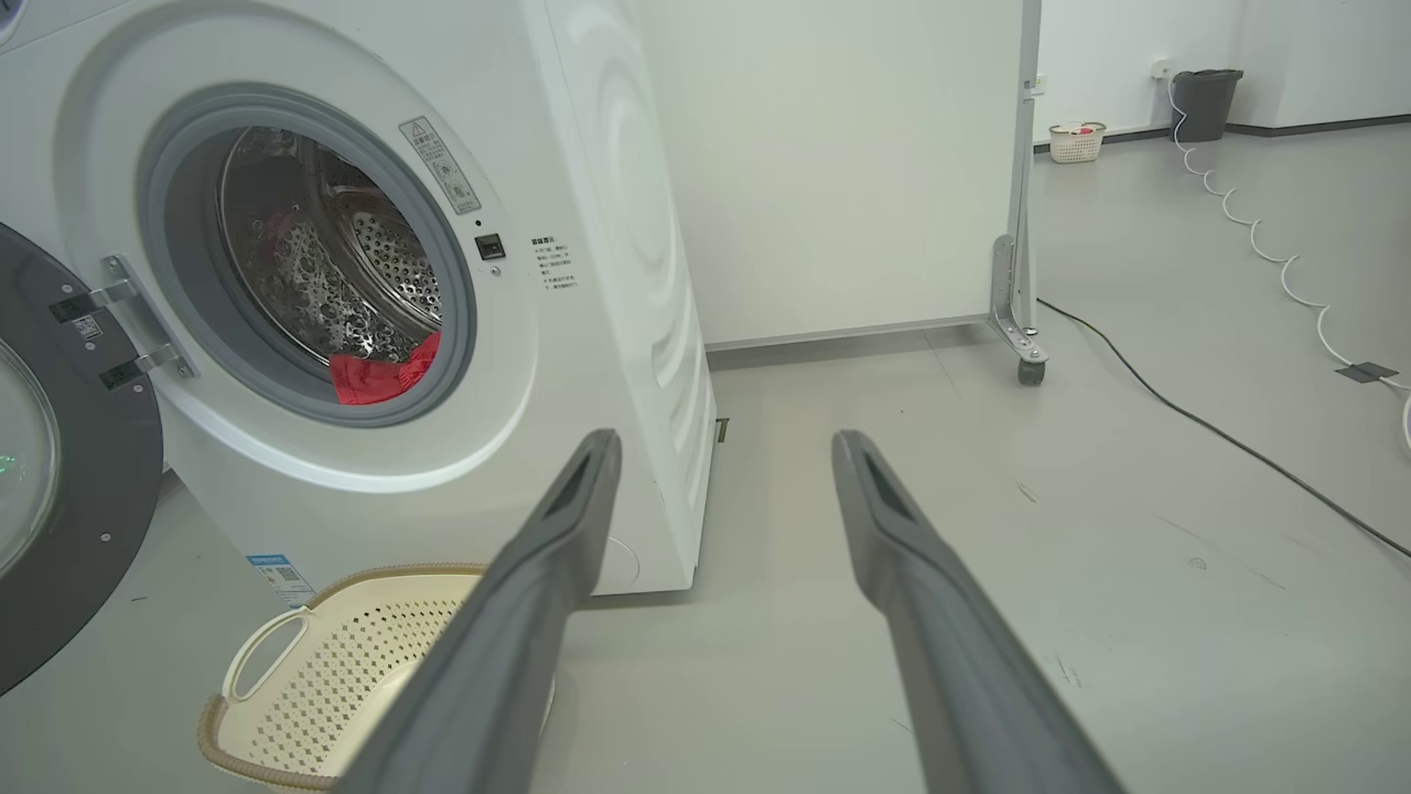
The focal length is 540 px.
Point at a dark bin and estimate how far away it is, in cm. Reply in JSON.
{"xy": [1203, 89], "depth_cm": 207.9}
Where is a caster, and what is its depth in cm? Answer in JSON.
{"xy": [1031, 371], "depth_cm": 92.2}
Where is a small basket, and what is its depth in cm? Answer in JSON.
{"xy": [1075, 139], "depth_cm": 225.2}
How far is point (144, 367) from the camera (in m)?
0.505
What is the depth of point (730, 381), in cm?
114.4
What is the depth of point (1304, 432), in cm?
71.0
